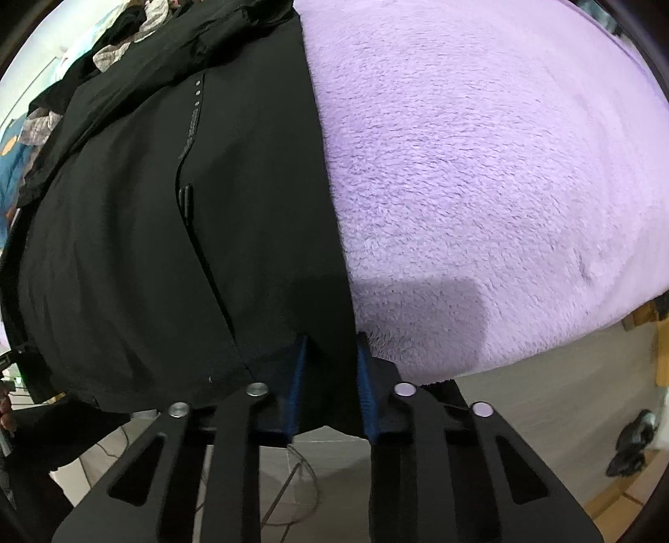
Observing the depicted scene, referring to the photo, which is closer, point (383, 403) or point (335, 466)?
point (383, 403)

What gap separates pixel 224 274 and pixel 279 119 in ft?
0.252

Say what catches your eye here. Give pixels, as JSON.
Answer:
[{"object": "blanket", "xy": [502, 167]}]

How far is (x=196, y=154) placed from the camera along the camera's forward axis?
112 millimetres

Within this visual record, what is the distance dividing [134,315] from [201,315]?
62 mm

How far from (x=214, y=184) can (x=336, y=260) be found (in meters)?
0.071

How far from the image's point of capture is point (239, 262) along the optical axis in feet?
0.367

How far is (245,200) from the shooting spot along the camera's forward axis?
108 mm

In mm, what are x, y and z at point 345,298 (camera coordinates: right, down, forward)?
(7, 8, 103)

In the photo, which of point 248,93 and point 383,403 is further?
point 248,93

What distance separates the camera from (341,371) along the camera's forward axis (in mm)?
105

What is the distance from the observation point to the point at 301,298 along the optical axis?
0.106 meters

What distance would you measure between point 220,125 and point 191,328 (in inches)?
4.31

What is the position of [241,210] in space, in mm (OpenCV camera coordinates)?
(-39, -31, 109)

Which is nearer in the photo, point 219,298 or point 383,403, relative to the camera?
point 383,403

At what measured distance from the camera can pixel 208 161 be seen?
110 millimetres

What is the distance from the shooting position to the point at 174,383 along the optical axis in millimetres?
135

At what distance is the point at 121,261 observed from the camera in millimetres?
130
